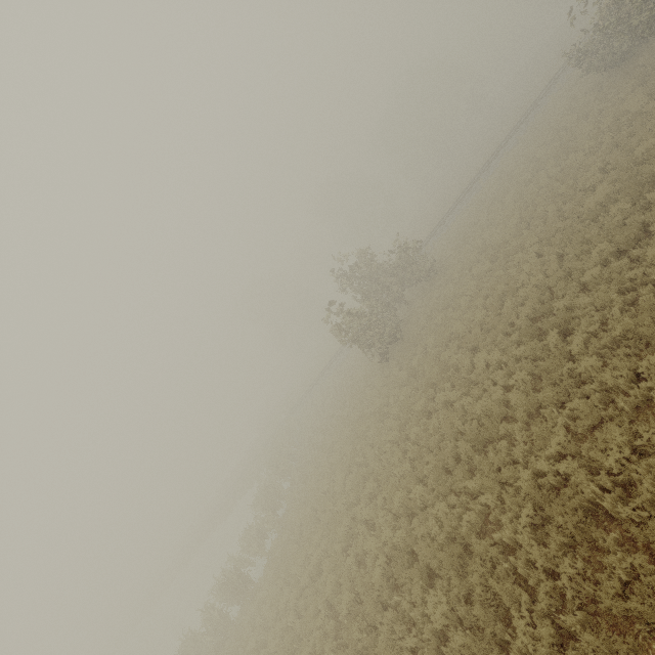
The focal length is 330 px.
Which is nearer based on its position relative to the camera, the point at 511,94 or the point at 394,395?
the point at 394,395

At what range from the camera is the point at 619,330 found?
26.6ft

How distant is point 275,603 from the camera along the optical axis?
14.5 m

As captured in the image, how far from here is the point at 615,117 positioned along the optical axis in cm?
1541

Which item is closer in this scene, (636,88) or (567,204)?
(567,204)

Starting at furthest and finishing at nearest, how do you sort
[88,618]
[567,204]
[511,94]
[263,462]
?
[88,618] > [511,94] > [263,462] > [567,204]

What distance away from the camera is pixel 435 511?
970 cm

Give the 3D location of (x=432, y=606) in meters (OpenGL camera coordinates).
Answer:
(2.50, -6.66, -7.82)

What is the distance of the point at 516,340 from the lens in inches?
474

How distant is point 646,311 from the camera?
794cm

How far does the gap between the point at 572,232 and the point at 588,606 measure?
12.2m

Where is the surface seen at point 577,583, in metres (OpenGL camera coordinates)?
(4.59, -4.71, -6.01)

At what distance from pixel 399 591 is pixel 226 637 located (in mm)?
14125

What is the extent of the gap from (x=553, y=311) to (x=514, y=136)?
26844 millimetres

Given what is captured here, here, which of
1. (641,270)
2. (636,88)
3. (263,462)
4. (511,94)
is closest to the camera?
(641,270)

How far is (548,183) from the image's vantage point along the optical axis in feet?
59.3

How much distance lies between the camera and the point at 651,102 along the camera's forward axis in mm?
13180
